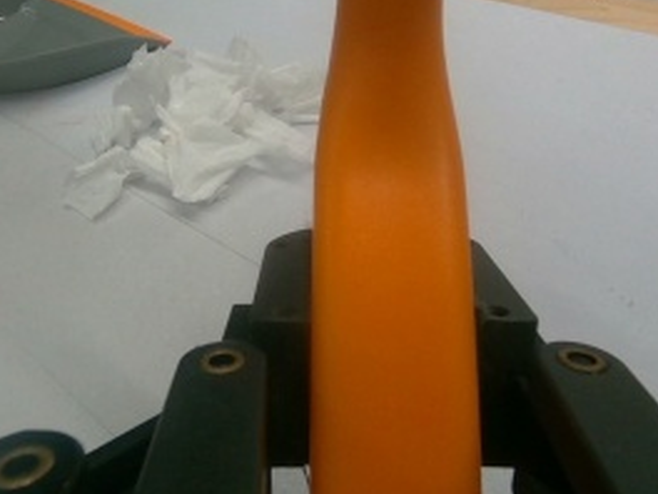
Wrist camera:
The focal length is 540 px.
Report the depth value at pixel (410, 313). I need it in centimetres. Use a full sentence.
Seen from the camera, pixel (410, 313) lies at a depth of 7.3 centimetres.
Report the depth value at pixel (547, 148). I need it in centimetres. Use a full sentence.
Seen from the camera, pixel (547, 148) lies at a depth of 29.0 centimetres.
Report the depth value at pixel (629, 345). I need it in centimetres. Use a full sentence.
Seen from the camera, pixel (629, 345) lies at a depth of 20.9 centimetres.
